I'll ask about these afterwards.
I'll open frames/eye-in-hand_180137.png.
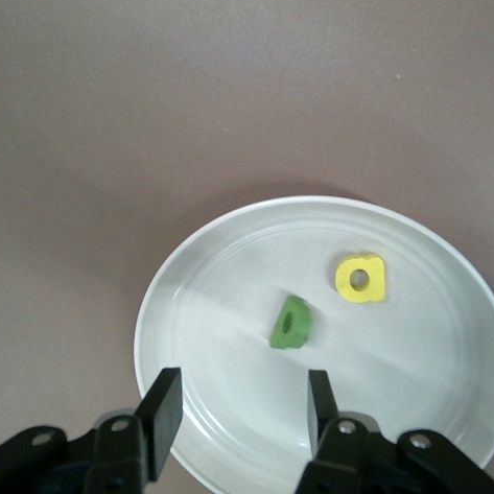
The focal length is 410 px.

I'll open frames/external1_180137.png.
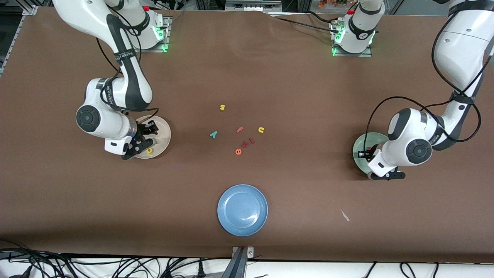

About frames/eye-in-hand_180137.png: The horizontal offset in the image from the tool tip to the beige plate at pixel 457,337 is 107 mm to the right.
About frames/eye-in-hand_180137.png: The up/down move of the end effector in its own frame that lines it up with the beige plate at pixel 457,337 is 6 mm up.
